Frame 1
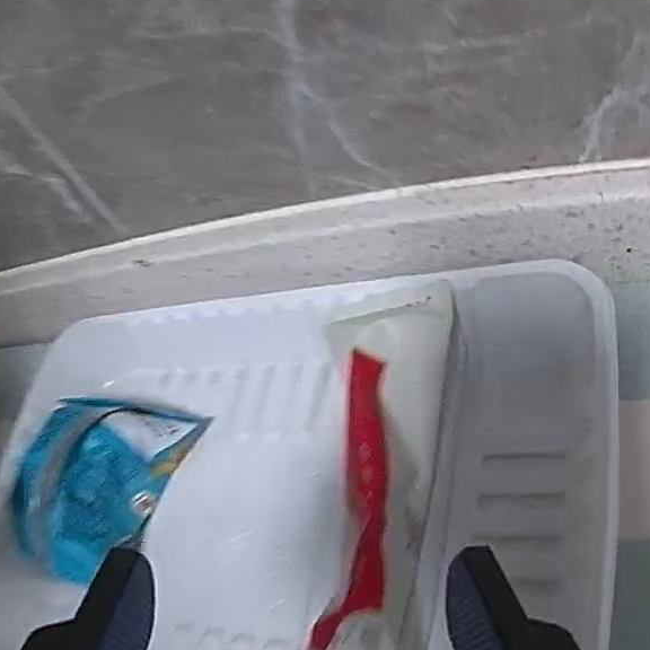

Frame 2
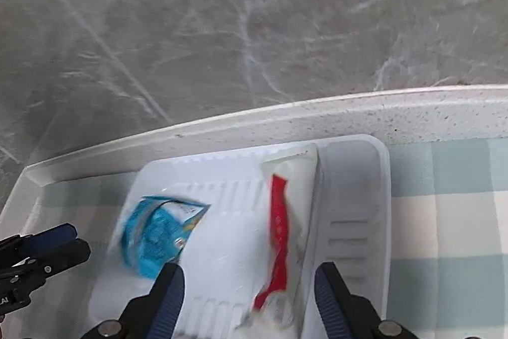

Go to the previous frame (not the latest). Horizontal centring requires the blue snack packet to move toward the right.
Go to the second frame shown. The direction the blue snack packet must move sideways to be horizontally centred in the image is right.
